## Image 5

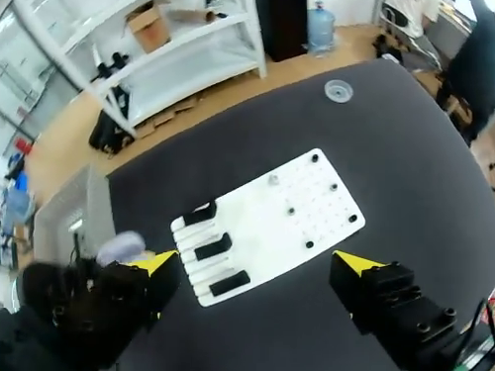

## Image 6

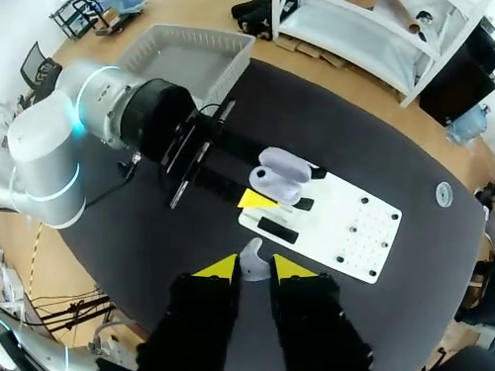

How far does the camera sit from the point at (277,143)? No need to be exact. 40 centimeters.
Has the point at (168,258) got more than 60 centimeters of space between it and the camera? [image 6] No.
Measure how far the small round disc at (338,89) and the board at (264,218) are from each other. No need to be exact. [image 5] 33 centimeters.
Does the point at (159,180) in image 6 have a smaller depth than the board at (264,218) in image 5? No.
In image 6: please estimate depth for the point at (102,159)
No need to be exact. 43 centimeters.
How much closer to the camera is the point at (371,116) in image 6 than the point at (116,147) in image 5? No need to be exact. 105 centimeters.
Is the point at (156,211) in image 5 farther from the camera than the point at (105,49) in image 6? No.
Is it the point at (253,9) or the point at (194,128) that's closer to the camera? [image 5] The point at (194,128).
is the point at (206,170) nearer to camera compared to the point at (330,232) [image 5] No.
